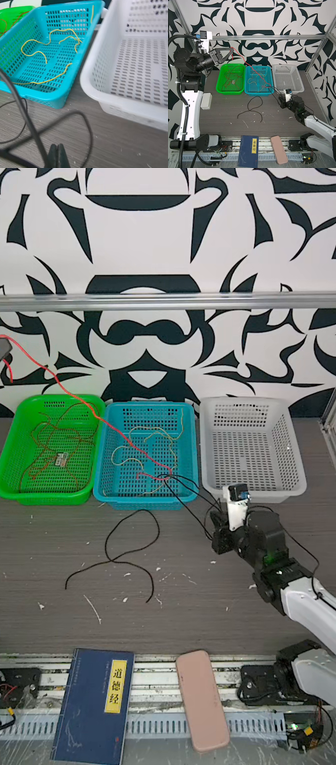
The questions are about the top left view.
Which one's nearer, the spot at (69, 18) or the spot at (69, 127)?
The spot at (69, 127).
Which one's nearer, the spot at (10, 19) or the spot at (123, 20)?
The spot at (123, 20).
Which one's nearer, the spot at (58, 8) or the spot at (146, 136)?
The spot at (146, 136).
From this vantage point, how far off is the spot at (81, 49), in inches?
8.7 inches.
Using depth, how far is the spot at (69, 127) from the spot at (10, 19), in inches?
22.2 inches.
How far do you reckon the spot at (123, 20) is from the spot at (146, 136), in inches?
12.3 inches.
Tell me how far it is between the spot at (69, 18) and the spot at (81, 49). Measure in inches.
9.2 inches.
